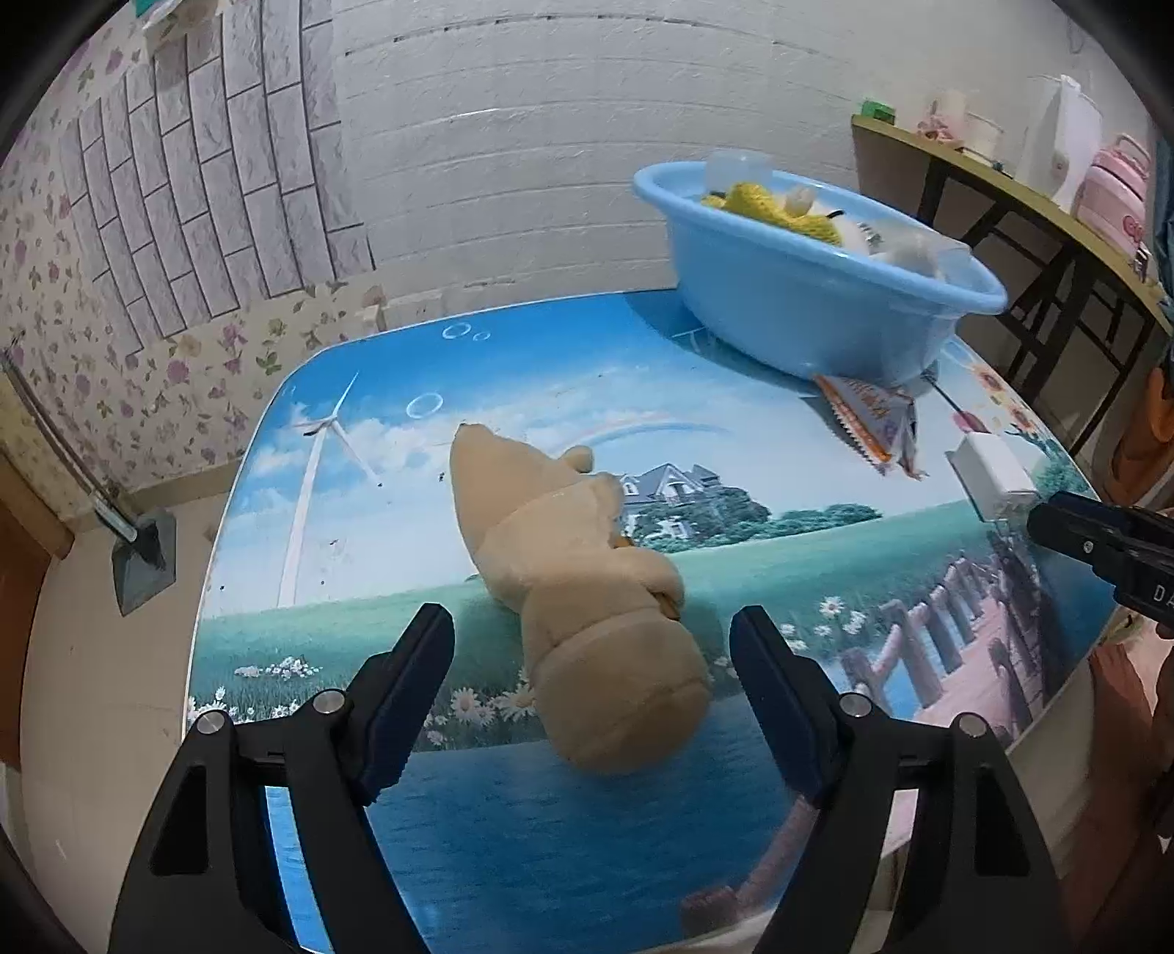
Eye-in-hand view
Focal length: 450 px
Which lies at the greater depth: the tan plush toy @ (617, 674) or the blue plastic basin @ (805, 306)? The blue plastic basin is further away.
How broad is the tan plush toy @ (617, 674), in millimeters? roughly 42 mm
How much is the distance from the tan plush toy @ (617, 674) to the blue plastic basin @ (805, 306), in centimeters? About 18.4 cm.
